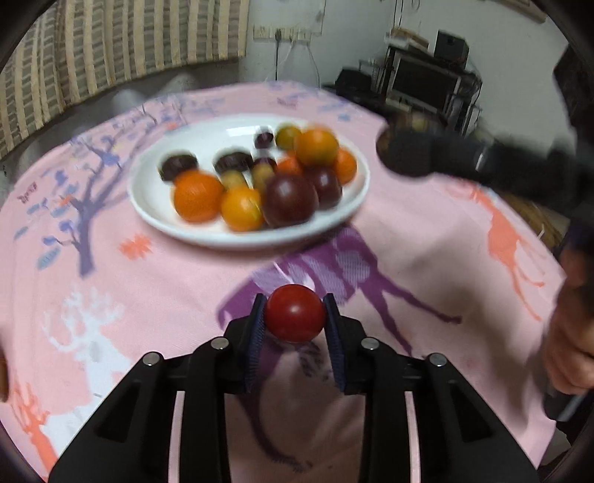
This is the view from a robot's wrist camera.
distance camera the point at (x=226, y=301)
A rough figure will do. -> Approximately 15cm
Measure how much further back the point at (x=379, y=101) is relative to the point at (x=173, y=71). A rough figure will do. -> Approximately 26cm
The point at (x=243, y=406) or the point at (x=323, y=175): which one is farther away from the camera? -> The point at (x=323, y=175)
In terms of depth, which comes first from the camera: the point at (x=453, y=165) or the point at (x=284, y=141)? -> The point at (x=453, y=165)
